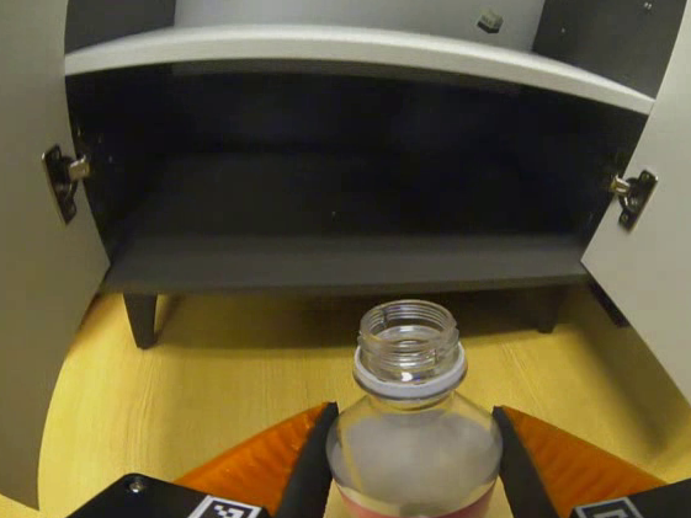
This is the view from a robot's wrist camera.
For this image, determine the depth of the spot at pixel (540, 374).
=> 34.3 centimeters
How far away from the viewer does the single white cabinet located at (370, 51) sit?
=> 21.3 centimeters
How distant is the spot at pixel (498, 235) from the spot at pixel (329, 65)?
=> 31.0 centimeters
